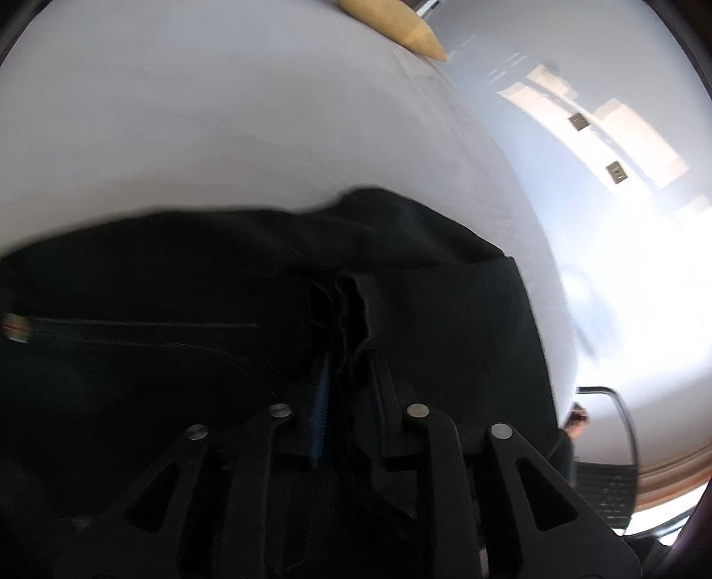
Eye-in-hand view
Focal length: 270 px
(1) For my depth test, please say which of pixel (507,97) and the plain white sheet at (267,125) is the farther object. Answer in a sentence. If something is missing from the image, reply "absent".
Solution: Pixel (507,97) is further away.
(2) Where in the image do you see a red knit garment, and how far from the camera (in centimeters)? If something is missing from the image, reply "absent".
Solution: absent
